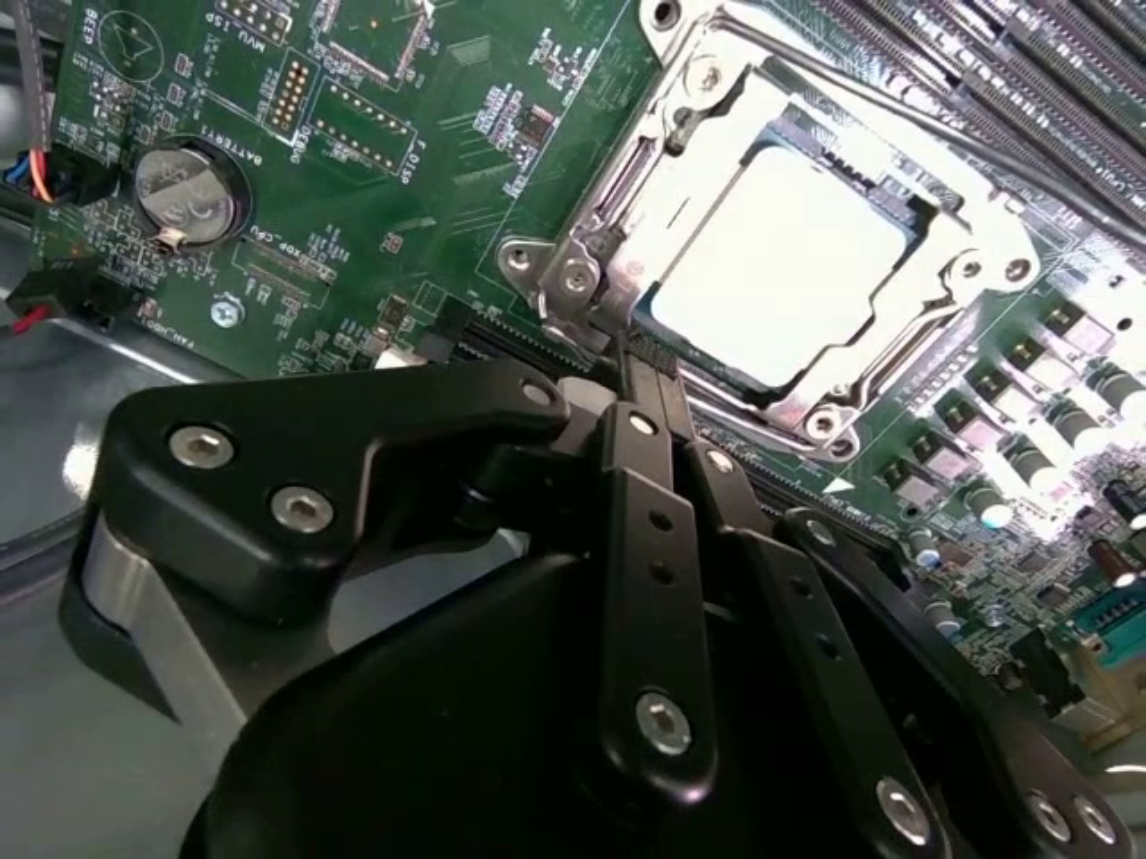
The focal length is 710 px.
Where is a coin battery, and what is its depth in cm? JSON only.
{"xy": [185, 192], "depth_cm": 14.4}
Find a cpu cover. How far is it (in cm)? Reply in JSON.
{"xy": [591, 271], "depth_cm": 15.0}
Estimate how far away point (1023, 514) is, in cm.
19.1
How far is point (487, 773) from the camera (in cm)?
6.2
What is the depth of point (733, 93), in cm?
13.2
